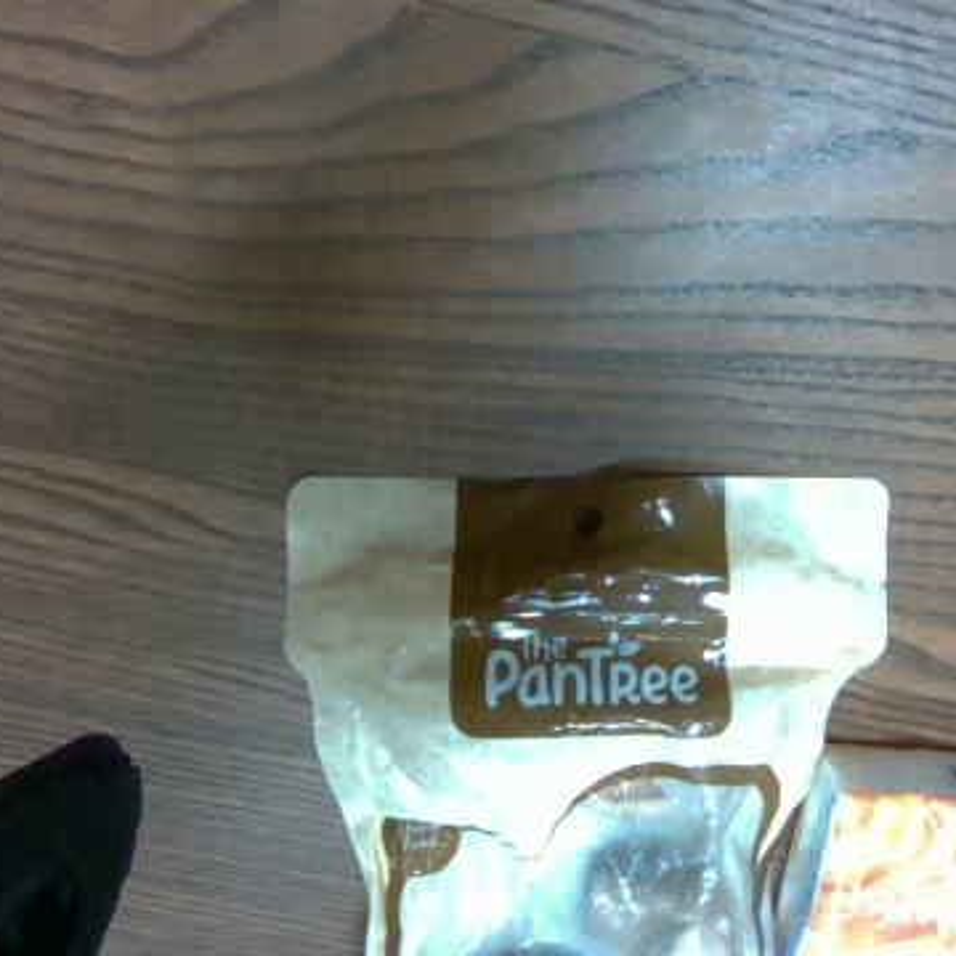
[INFO] forward gripper travel left to the beige PanTree pouch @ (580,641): 102 mm.
